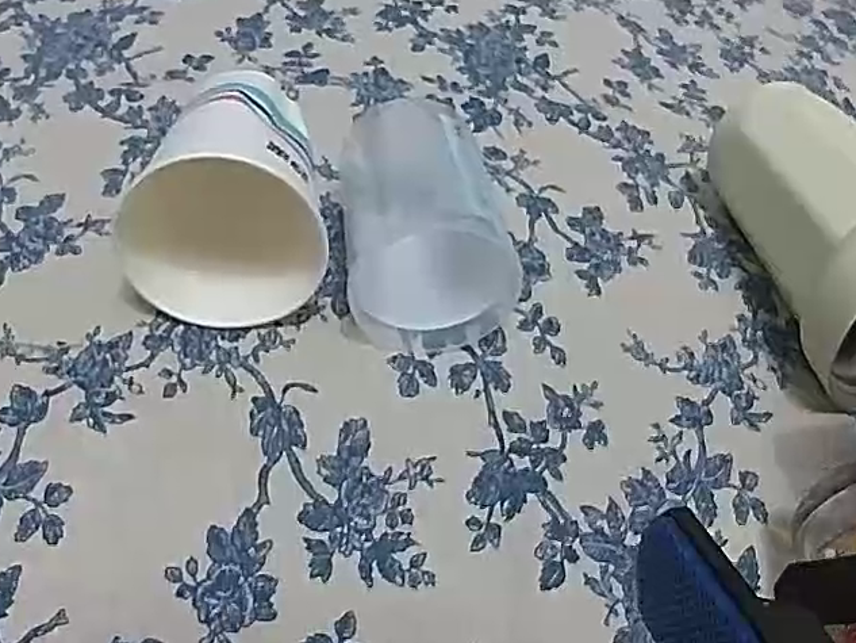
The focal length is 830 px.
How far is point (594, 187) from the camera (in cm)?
36.7
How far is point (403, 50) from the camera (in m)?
0.442
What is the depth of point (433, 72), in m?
0.428
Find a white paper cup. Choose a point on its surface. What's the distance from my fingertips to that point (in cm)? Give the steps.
Where the fingertips would meet: at (305, 504), depth ≈ 13.1 cm
White paper cup: at (221, 232), depth ≈ 27.4 cm
Ahead = object depth − fingertip depth = 27.4 − 13.1 = 14.3 cm
Right of the fingertips ≈ -2.8 cm
Down from the fingertips ≈ -5.3 cm
Straight-line distance = √(ahead² + right² + down²) = √(14.3² + (-2.8)² + (-5.3)²) = 15.5 cm
